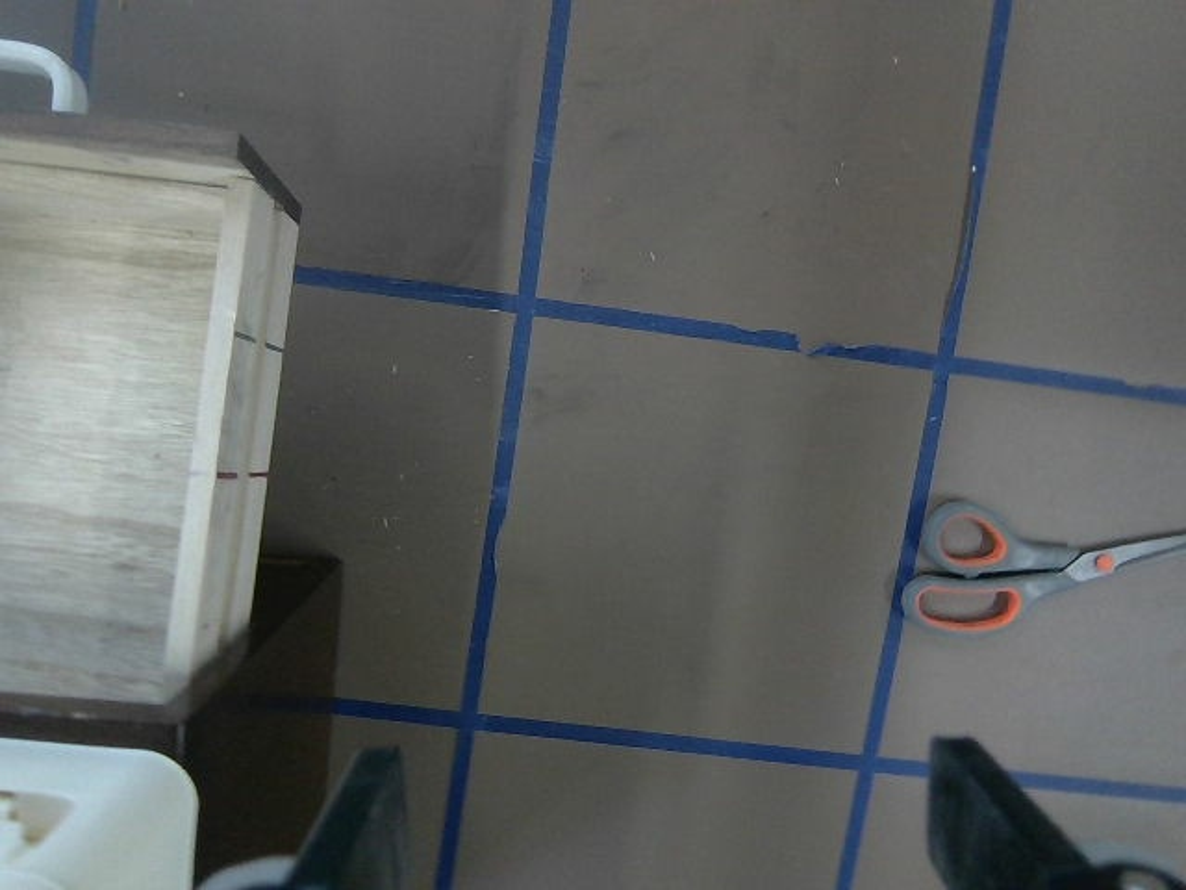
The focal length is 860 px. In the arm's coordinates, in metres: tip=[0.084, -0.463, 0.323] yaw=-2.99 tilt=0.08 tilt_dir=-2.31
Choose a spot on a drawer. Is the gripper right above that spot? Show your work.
Drawer: pixel (113, 408)
Where the gripper would land: (587, 521)
Error right in the picture ≈ -0.196 m
Error up in the picture ≈ 0.069 m
Picture right, in the arm's axes = (cos(yaw), sin(yaw)) = (cos(-2.99), sin(-2.99)) = (-0.989, -0.151)
Picture up, in the arm's axes = (-sin(yaw), cos(yaw)) = (0.151, -0.989)
Move = error right * picture right + error up * picture up = -0.196 * (-0.989, -0.151) + 0.069 * (0.151, -0.989) = (0.204, -0.039) m
New position = tip + move = (0.084, -0.463) + (0.204, -0.039) = (0.288, -0.502) m
Length of the move = sqrt(0.204^2 + (-0.039)^2) = 0.208 m
Lined up (within 0.02 m)? 0.208 >= 0.02, so no
